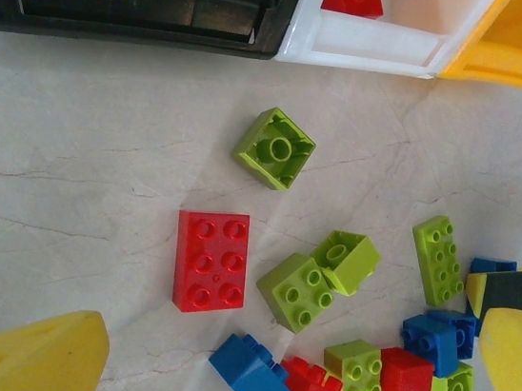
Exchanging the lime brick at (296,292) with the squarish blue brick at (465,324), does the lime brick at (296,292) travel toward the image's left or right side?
right
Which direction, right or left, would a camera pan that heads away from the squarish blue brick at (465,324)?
left
